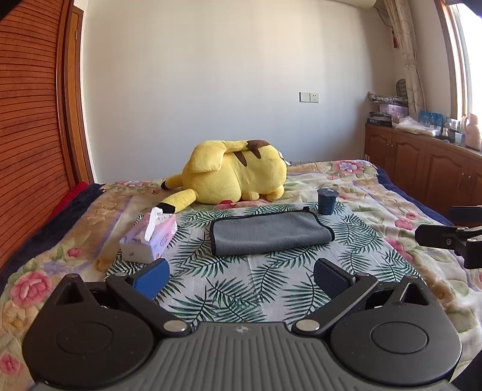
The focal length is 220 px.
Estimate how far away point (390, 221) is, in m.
0.605
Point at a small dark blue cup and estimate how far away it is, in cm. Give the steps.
Position in the image: (327, 201)
Endpoints: (327, 188), (327, 215)
Size in pixels = 215 - 188 = 27 px
True size ≈ 7.9 cm
Distance = focal length × true size / size in pixels = 220 × 7.9 / 27 = 64.4 cm
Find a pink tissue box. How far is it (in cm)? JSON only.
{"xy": [153, 239], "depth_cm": 44.4}
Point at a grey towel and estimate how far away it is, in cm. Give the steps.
Position in the image: (270, 233)
Endpoints: (210, 239), (329, 227)
Size in pixels = √((329 - 210)² + (239 - 227)²) = 120 px
True size ≈ 28.3 cm
Distance = focal length × true size / size in pixels = 220 × 28.3 / 120 = 51.9 cm
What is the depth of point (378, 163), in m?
1.612
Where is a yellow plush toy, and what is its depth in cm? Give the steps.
Position in the image: (235, 176)
Endpoints: (218, 140), (226, 201)
Size in pixels = √((226 - 218)² + (201 - 140)²) = 62 px
True size ≈ 21.6 cm
Distance = focal length × true size / size in pixels = 220 × 21.6 / 62 = 76.6 cm
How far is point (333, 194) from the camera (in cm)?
61.4
